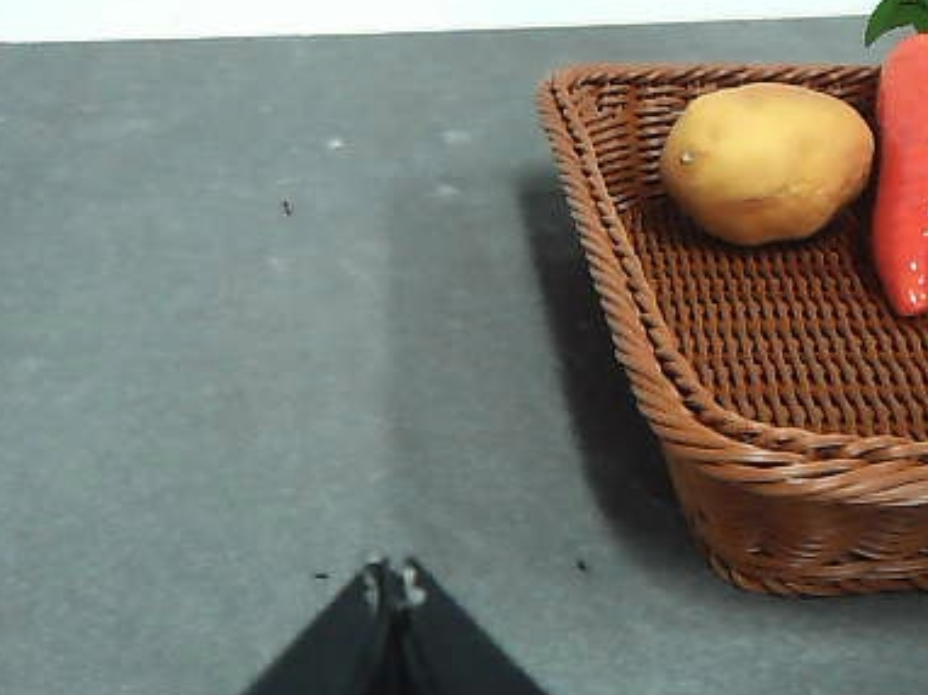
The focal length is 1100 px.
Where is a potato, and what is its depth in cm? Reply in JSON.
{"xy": [759, 159], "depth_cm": 41.9}
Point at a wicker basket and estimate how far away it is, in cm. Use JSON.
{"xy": [856, 445], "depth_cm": 25.9}
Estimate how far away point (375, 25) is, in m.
0.741
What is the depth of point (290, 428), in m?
0.365
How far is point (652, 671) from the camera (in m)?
0.278
